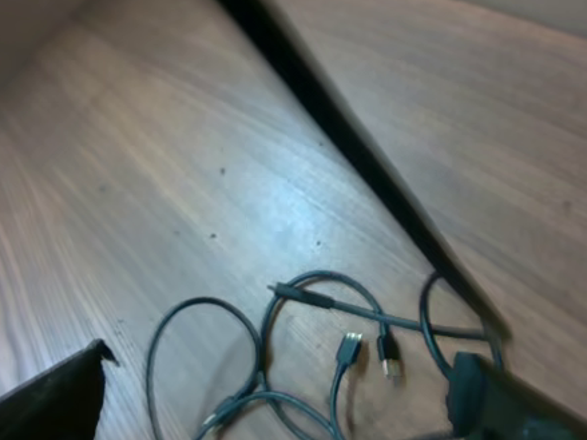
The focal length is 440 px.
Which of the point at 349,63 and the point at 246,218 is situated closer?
the point at 246,218

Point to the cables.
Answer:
(349, 351)

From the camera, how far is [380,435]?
1.059 feet

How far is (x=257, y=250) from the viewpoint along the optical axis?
0.427 m

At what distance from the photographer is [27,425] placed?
0.065 m

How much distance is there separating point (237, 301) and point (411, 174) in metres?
0.202

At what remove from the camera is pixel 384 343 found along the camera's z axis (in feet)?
1.138

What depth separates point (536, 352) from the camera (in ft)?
1.027

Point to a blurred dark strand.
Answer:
(342, 134)

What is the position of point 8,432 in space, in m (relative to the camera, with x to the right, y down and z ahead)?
(-0.041, 0.031, 0.061)

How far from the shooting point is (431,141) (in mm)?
415

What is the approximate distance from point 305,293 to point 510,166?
0.210 meters

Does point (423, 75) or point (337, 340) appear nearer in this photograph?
point (337, 340)

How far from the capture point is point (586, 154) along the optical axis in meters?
0.360

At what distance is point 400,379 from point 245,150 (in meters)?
0.288

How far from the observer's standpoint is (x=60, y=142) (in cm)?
61.8

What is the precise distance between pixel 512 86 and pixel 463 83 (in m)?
0.045

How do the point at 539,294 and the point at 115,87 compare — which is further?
the point at 115,87

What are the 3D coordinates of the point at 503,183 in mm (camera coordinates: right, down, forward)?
(179, -31, 373)
